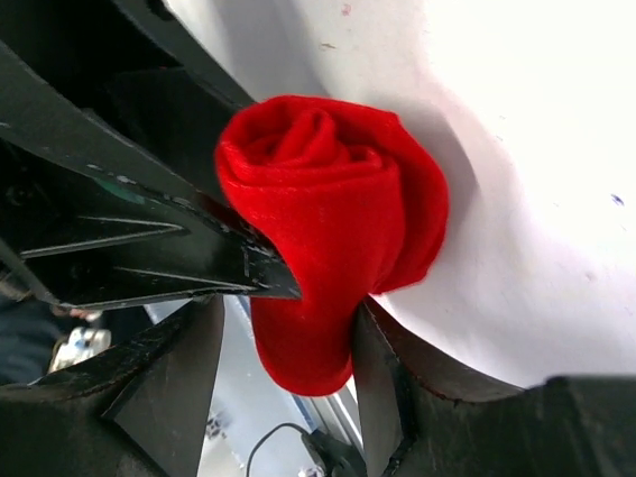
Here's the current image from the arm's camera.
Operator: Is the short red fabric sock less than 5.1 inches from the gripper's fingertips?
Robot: yes
